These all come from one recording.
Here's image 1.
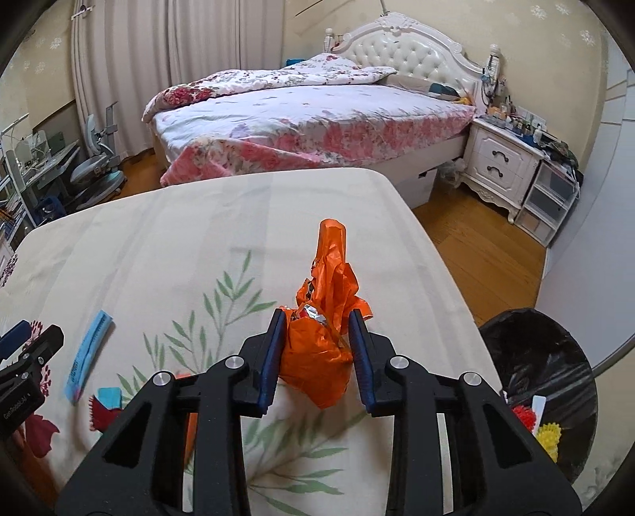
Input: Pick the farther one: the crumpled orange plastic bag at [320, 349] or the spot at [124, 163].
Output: spot at [124, 163]
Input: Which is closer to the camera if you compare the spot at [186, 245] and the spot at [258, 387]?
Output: spot at [258, 387]
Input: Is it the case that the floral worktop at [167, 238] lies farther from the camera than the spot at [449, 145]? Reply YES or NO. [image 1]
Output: NO
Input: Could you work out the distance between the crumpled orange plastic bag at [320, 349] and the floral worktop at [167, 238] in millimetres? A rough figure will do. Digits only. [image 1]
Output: 209
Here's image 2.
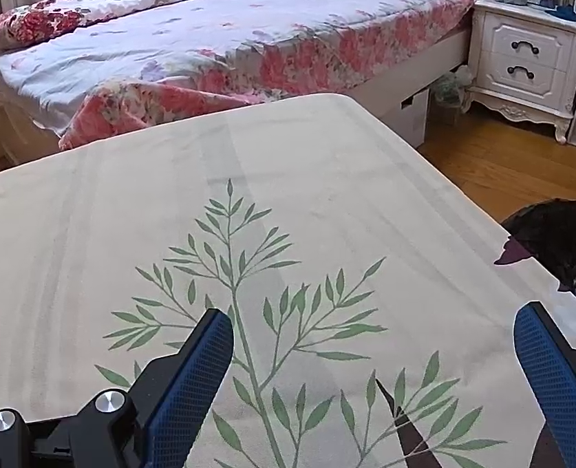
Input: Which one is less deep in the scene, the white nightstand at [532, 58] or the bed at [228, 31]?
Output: bed
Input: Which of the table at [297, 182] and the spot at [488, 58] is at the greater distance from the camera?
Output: spot at [488, 58]
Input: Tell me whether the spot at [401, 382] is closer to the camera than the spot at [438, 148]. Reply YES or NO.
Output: YES
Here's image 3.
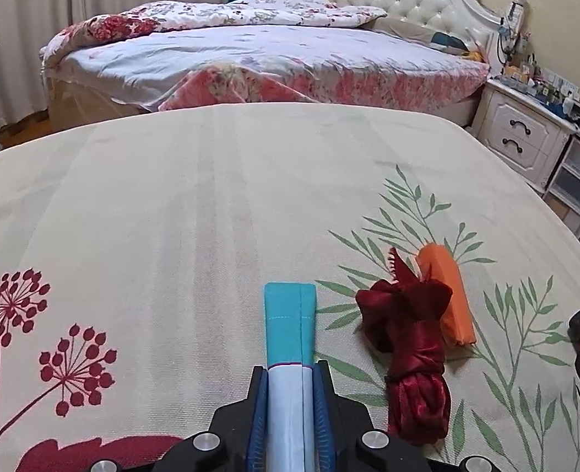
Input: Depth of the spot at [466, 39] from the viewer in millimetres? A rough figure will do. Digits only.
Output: 1639
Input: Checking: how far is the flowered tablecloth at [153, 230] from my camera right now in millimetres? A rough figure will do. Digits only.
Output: 187
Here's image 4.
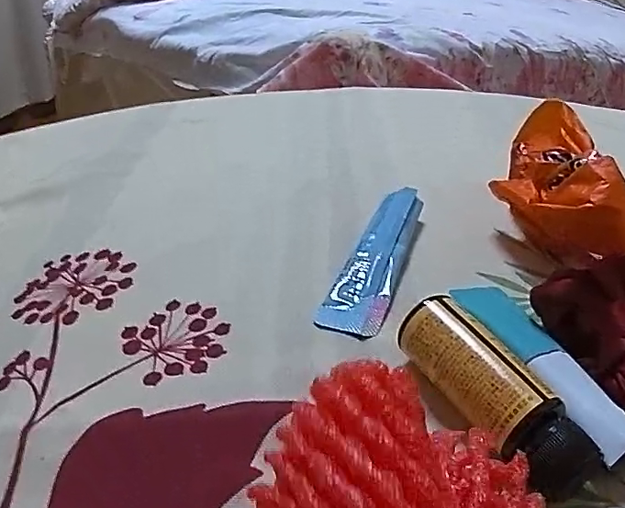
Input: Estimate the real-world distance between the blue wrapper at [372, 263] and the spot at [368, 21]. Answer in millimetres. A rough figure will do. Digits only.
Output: 601
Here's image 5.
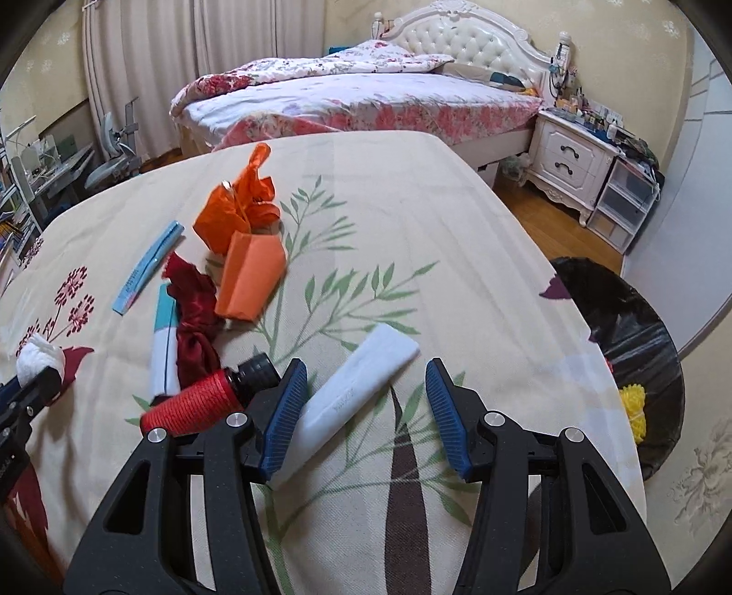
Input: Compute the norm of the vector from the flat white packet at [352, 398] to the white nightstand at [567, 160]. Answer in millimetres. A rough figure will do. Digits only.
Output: 1821
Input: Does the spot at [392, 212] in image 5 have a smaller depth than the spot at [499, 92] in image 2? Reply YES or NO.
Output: YES
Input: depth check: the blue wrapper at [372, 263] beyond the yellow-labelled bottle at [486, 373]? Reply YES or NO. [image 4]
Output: YES
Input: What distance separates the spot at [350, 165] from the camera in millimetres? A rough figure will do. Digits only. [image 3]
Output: 264
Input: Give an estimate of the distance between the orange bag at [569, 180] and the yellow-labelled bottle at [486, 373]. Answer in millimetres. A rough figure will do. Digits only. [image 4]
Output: 112
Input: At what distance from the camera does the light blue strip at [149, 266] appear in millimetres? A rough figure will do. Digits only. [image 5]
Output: 169
